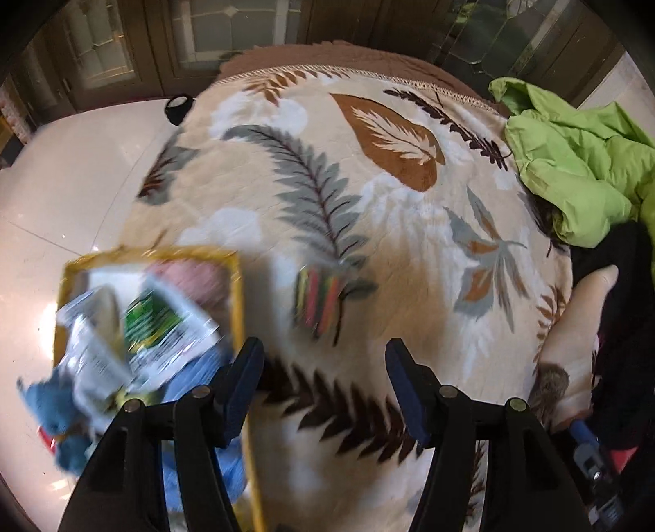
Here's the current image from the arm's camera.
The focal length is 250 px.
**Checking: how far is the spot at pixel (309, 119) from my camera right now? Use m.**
0.237

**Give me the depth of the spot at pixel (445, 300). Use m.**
0.208

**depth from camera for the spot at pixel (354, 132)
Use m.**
0.239

